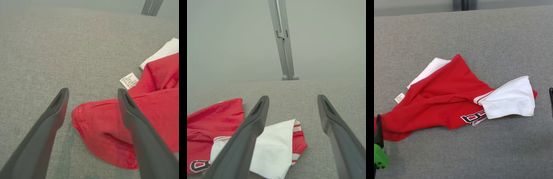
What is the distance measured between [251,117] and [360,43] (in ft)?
2.255

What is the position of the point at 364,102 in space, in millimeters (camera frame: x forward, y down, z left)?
(284, 32, -220)

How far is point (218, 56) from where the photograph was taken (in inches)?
32.48

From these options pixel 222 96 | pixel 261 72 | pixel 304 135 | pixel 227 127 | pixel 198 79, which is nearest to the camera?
pixel 304 135

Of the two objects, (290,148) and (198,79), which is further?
(198,79)

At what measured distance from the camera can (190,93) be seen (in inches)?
20.77

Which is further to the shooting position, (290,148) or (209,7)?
(209,7)

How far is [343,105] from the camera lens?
0.945 ft

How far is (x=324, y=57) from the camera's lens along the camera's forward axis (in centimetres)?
64.6

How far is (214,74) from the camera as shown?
92.3 centimetres

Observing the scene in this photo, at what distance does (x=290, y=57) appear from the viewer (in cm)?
69.9

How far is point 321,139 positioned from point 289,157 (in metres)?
0.082

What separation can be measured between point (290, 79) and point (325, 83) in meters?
0.398

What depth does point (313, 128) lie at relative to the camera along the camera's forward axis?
25.0 centimetres

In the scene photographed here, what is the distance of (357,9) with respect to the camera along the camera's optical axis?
1.613 ft

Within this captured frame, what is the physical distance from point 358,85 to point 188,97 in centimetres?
60.8

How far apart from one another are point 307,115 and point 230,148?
24.2cm

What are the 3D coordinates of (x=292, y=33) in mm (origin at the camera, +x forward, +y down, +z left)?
(622, -289, -81)

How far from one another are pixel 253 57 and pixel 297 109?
0.561 m

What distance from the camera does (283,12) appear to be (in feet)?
1.911

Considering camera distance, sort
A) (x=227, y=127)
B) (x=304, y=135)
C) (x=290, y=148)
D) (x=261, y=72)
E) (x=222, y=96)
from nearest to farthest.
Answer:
1. (x=290, y=148)
2. (x=304, y=135)
3. (x=227, y=127)
4. (x=222, y=96)
5. (x=261, y=72)

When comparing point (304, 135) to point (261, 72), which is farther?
point (261, 72)

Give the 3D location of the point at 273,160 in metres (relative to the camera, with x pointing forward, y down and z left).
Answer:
(0.179, 0.104, 0.004)
